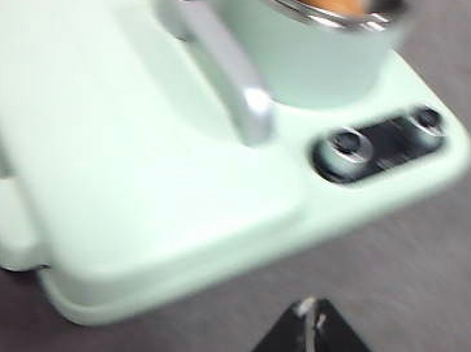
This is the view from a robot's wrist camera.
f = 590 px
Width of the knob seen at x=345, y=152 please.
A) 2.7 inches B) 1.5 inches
B) 1.5 inches
